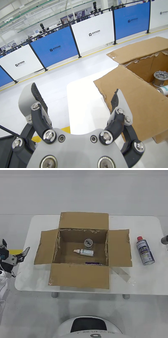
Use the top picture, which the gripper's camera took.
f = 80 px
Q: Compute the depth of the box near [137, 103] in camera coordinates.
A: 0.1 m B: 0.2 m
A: B: 0.2 m
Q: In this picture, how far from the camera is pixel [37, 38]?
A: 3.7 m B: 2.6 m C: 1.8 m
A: B: 2.6 m
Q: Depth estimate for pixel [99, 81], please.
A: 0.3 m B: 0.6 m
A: A: 0.3 m
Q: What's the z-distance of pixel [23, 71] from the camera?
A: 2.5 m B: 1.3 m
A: A: 2.5 m
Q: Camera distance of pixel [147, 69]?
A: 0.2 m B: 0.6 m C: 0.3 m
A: C: 0.3 m
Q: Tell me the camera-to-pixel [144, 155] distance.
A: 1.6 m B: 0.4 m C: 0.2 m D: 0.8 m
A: C: 0.2 m
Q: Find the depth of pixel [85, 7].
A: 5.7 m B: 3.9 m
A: A: 5.7 m
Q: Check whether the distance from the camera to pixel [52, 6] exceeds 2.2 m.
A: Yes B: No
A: A: Yes
